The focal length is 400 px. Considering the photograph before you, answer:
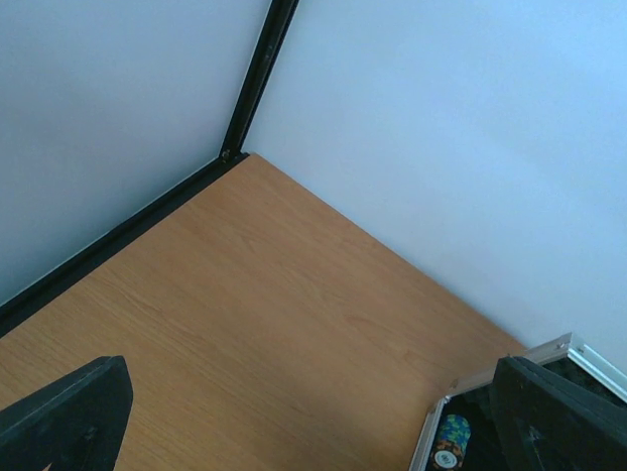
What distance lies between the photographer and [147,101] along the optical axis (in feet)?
1.543

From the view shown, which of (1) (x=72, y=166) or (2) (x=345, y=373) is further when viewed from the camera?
(2) (x=345, y=373)

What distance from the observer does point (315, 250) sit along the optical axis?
0.673 meters

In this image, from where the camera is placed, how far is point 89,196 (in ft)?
1.591

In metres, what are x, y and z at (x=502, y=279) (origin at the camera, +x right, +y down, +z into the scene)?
(0.339, 0.080, 0.708)

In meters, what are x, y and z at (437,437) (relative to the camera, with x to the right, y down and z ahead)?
(0.163, 0.264, 0.512)

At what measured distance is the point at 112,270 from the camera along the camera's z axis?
19.12 inches

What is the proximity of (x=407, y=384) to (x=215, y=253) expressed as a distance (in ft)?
1.124

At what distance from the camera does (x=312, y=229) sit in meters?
0.705

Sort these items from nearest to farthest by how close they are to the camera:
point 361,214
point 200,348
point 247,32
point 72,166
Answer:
point 72,166
point 200,348
point 247,32
point 361,214

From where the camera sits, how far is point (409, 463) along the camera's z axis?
0.501 metres

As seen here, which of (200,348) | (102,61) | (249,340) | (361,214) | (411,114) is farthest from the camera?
(361,214)

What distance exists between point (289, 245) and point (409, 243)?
0.786 feet

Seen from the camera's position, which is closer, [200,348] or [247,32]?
[200,348]

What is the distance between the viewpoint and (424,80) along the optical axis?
58.1 cm

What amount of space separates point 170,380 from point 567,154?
1.966 feet

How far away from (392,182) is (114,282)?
464mm

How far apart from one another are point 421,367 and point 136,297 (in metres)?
0.429

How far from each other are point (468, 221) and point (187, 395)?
511 millimetres

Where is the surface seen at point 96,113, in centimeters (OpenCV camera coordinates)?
(-22.6, -12.7, 40.5)

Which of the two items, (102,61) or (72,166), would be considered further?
(72,166)

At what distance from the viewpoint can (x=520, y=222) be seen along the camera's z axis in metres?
0.637

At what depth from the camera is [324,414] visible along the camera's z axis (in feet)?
1.615
